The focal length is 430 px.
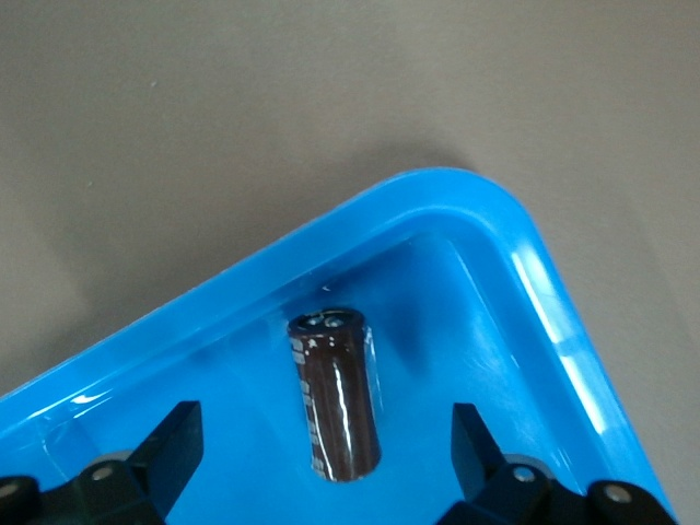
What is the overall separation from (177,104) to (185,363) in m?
0.107

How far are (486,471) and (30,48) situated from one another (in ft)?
0.723

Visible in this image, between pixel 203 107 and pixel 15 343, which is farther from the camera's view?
pixel 15 343

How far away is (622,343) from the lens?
171 mm

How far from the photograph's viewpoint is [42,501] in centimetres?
10.1

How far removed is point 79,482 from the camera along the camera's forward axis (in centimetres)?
10.2

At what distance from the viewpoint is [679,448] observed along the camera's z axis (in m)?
0.179

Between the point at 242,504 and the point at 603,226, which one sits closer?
the point at 603,226

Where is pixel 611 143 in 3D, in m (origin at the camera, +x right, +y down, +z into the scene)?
(0.095, -0.045, 0.155)

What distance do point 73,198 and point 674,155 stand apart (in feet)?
0.775

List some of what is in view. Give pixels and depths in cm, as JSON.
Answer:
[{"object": "shallow blue plastic tray", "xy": [546, 296], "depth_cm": 13.7}]

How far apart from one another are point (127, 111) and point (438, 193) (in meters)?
0.127

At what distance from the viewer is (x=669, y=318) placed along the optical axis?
0.167 m

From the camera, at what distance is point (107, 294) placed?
0.606 feet

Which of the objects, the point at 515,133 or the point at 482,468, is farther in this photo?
the point at 515,133

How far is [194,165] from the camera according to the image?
16.9 cm

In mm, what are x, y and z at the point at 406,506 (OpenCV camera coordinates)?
(24, 109, 192)

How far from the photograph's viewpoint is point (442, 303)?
0.170 metres
